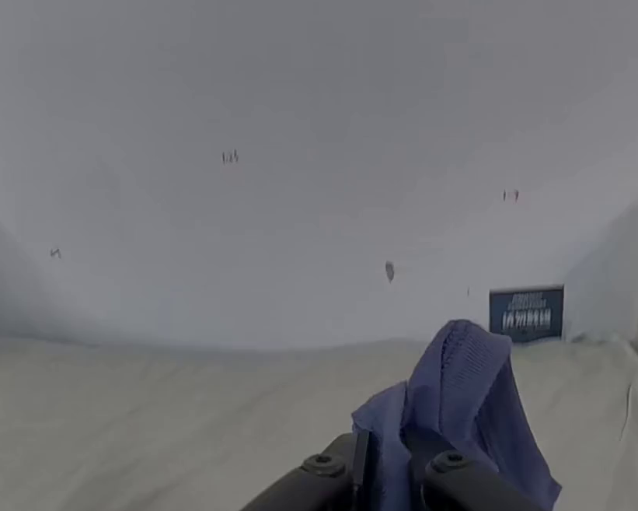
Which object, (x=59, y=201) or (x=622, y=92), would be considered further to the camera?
(x=59, y=201)

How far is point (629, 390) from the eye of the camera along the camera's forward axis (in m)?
0.625

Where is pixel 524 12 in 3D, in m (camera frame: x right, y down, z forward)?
(0.398, -0.493, 0.731)

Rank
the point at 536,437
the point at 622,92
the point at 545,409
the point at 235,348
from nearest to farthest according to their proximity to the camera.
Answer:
the point at 536,437, the point at 545,409, the point at 622,92, the point at 235,348

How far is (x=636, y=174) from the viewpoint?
77.3 cm

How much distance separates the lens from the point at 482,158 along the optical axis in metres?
0.851

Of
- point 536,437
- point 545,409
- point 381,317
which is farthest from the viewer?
point 381,317

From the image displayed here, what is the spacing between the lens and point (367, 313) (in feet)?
3.344

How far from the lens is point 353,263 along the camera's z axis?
988 millimetres

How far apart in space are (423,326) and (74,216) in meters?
0.984

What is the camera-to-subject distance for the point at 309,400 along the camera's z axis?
2.778ft

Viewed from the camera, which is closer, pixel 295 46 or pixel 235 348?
pixel 295 46

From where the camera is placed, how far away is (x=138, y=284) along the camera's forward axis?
1148mm

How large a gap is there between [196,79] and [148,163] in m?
0.238

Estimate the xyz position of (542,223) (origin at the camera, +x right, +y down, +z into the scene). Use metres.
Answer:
(0.476, -0.068, 0.862)

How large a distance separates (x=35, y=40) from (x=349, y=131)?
94.9cm

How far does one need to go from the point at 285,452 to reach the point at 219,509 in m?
0.155

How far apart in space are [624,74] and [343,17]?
0.607 metres

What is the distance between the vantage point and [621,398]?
0.621m

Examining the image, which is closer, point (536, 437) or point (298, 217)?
point (536, 437)

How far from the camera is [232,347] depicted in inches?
44.44

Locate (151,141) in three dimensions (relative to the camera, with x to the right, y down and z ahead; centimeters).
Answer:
(-41.2, -26.8, 101.2)

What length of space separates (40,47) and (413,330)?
1256 millimetres
